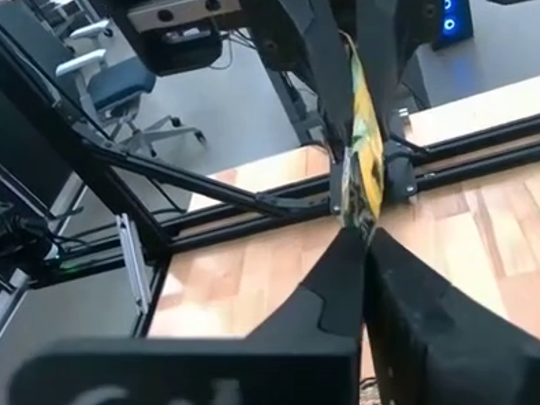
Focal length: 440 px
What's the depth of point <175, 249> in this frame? 29.8 inches
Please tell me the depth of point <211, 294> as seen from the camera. 26.0 inches
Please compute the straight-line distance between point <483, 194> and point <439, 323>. 22.4 inches
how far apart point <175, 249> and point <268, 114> 80.3 inches
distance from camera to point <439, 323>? 2.5 inches
